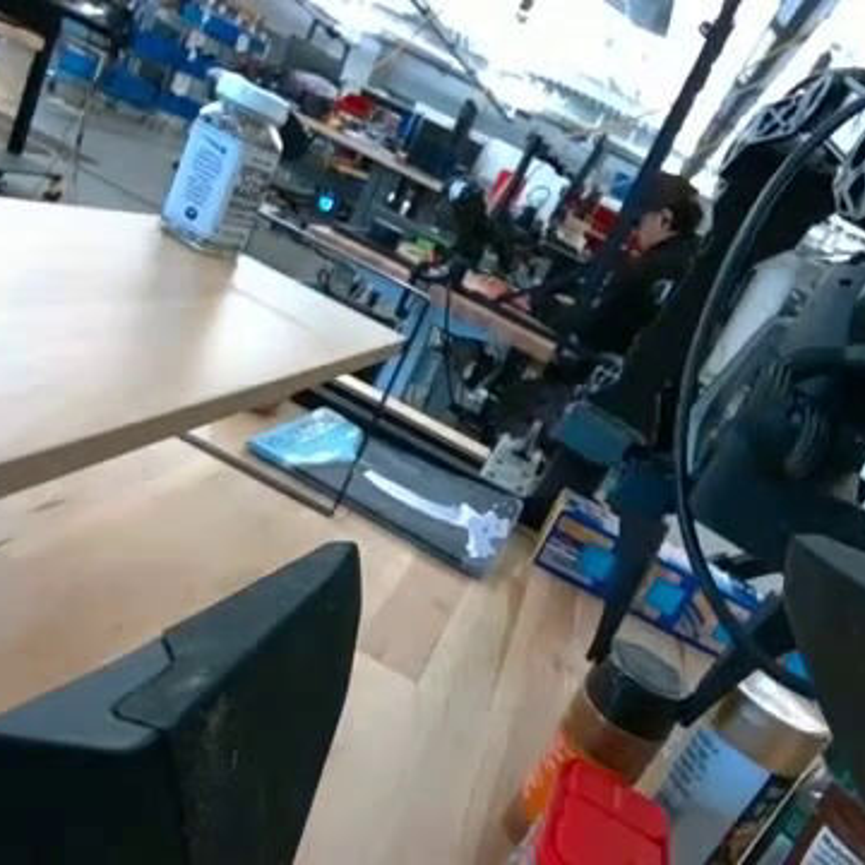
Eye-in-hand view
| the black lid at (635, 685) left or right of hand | right |
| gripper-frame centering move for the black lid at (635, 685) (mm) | 50 to the right; 157 down |
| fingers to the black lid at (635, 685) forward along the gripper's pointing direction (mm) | 181 |
